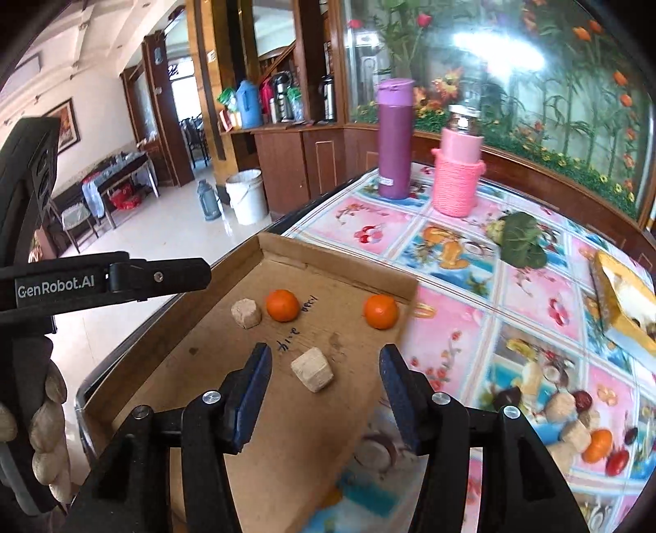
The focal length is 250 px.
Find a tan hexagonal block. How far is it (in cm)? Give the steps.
Location: (246, 313)
Edge pixels: (240, 299), (253, 327)
Size in pixels = √((253 - 240)² + (327 - 299)²) = 31 px
Physical size ≈ 3.1 cm
Depth = focal length · physical size / size in pixels = 250 · 3.1 / 31 = 25.0 cm
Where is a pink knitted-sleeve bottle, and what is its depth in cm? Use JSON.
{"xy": [457, 172], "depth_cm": 32.0}
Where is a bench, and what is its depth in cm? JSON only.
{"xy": [533, 295], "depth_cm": 23.8}
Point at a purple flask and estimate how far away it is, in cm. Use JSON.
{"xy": [395, 140], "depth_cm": 35.9}
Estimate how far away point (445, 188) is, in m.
0.352
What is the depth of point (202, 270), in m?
0.128
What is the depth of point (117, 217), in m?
2.678
